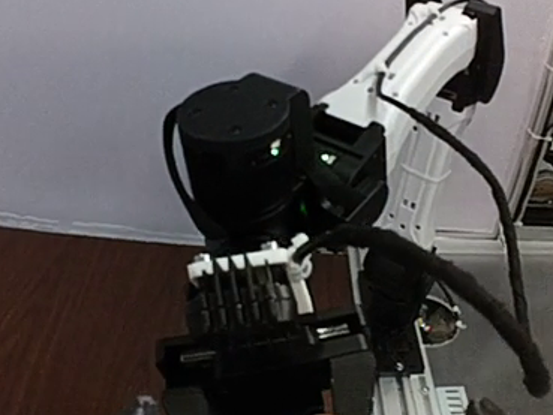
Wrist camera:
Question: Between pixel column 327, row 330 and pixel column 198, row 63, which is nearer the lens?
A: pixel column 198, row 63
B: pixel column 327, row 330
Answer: B

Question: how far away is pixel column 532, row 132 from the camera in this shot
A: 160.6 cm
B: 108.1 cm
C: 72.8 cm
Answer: C

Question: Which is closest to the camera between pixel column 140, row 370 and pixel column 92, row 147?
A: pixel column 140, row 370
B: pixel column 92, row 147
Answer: A

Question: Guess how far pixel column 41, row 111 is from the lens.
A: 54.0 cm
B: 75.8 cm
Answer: B

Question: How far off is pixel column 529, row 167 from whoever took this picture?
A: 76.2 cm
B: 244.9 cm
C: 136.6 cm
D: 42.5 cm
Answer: A

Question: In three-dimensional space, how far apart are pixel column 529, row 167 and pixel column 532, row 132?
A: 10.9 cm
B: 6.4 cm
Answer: B

